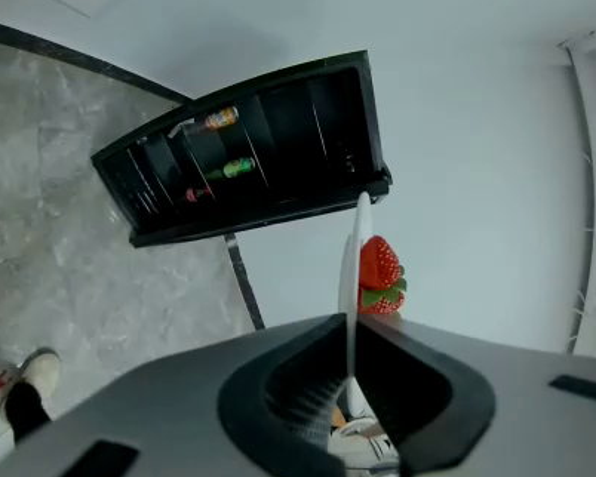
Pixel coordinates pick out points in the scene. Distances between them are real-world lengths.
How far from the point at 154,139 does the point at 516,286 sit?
221.3 cm

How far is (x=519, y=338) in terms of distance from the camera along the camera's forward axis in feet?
3.919

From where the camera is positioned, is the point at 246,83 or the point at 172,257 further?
the point at 172,257

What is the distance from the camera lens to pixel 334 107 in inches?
24.08

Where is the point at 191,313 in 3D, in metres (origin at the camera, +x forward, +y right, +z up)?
(1.296, -0.625, -0.440)

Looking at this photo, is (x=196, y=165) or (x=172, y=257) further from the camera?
(x=172, y=257)

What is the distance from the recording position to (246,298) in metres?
1.586

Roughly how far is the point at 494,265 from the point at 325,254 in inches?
44.45

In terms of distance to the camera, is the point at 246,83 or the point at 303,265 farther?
the point at 303,265

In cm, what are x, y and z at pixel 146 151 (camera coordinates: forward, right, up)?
(79.5, -61.2, 31.6)

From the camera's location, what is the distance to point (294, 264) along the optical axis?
1430 millimetres

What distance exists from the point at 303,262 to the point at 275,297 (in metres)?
0.329

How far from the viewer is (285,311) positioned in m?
1.546

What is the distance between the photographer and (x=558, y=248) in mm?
947

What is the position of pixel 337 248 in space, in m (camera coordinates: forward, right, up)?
(1.328, 0.231, -0.061)

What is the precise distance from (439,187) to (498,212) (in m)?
0.453

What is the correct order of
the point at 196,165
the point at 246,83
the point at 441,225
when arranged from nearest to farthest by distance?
the point at 246,83 < the point at 196,165 < the point at 441,225

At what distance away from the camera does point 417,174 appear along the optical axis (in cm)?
109.6

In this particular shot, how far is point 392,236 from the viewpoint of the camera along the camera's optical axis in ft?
4.060

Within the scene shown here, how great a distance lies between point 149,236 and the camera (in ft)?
2.668

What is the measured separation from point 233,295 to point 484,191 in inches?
69.51

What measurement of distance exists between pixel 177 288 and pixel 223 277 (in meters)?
0.365

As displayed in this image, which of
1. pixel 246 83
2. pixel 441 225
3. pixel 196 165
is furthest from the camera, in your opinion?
pixel 441 225
